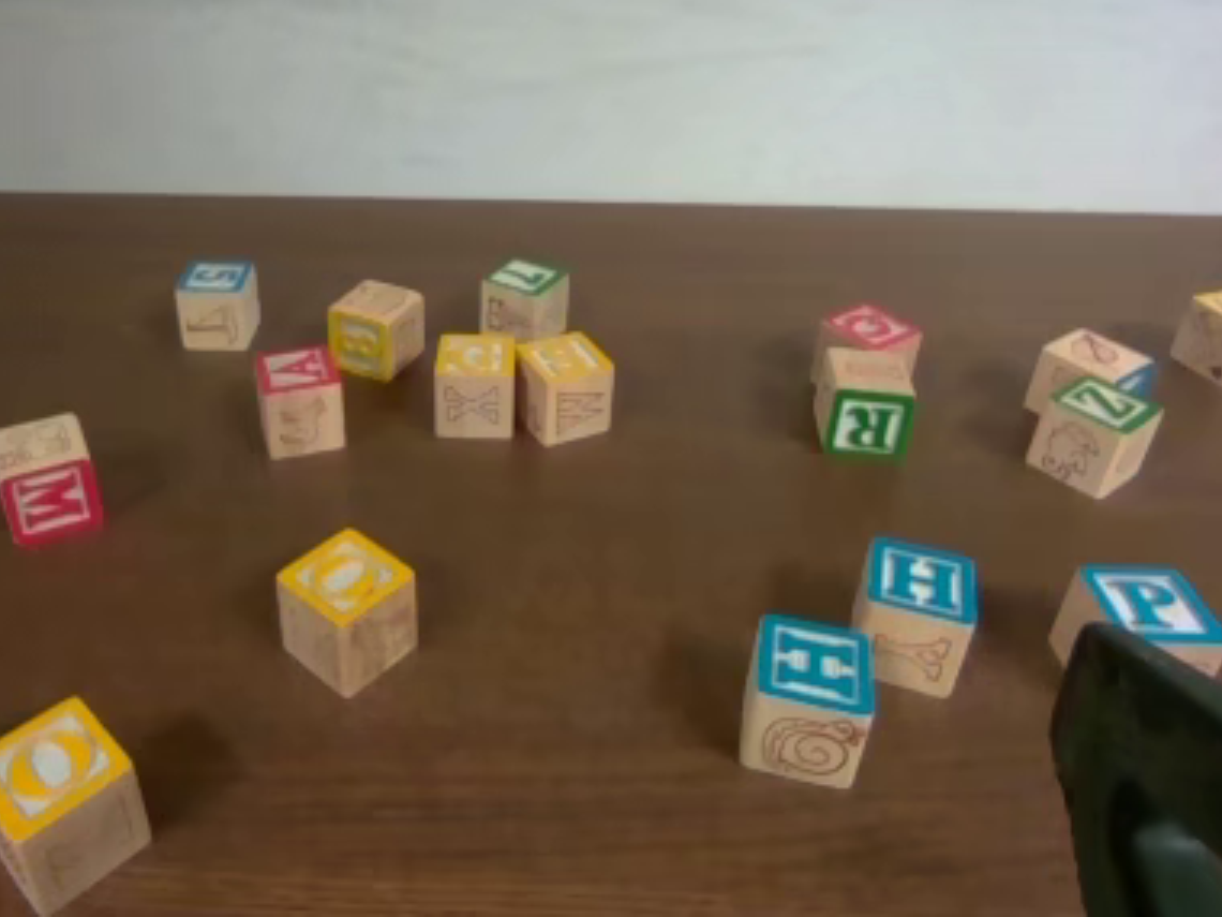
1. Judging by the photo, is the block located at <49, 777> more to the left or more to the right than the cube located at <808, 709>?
Left
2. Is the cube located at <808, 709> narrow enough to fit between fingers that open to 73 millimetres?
Yes
